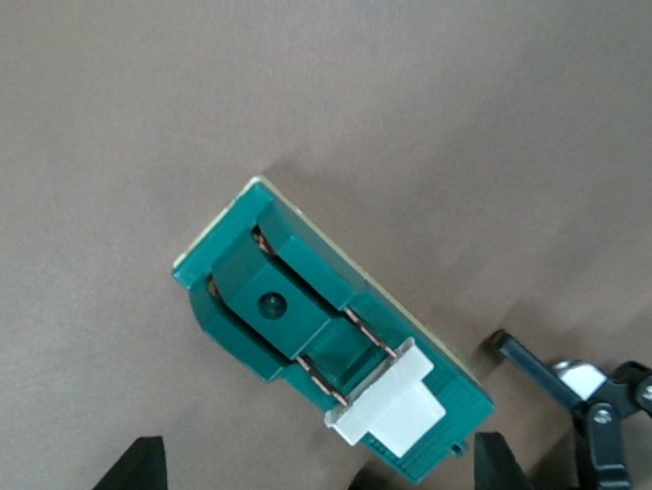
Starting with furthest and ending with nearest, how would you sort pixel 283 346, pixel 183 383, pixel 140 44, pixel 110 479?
pixel 183 383 > pixel 140 44 > pixel 283 346 > pixel 110 479

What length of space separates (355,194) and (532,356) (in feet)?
0.295

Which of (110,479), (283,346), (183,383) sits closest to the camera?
(110,479)

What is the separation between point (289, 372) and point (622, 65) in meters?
0.168

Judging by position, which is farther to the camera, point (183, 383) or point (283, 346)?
point (183, 383)

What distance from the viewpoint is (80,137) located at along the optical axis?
0.631 feet

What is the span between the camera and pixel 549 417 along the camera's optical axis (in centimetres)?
22.1

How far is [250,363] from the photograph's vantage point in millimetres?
162

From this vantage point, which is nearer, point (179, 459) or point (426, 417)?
point (426, 417)

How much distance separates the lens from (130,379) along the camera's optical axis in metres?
0.210

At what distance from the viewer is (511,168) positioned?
200mm

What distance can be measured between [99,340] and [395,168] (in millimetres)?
131

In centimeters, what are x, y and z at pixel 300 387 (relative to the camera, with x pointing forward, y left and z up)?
(17.9, 0.9, -4.9)

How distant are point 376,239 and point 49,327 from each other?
0.130 meters

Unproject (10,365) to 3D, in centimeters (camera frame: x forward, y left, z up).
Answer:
(20.8, 12.2, -4.7)

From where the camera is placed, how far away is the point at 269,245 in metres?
0.166

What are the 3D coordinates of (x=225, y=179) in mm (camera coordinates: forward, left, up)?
(197, 37, 24)

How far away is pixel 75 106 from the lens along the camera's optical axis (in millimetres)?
190

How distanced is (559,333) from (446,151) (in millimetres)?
91

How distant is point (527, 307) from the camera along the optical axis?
0.211 meters

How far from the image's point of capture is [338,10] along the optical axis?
0.187 metres

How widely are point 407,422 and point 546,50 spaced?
14.4cm
